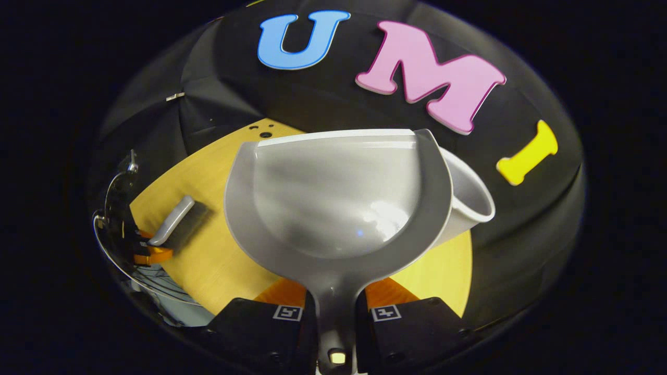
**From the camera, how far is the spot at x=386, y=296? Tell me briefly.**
8.2 cm.

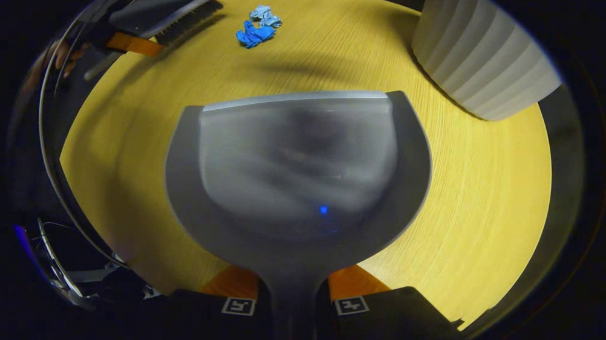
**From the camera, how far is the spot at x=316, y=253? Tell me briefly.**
12.5 cm.

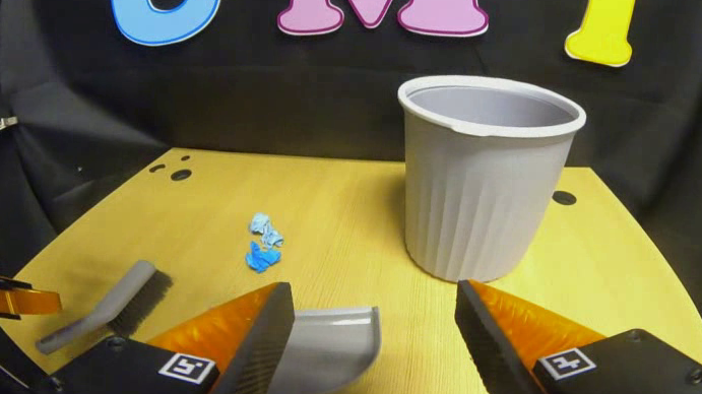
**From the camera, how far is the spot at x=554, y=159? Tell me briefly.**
27.1 cm.

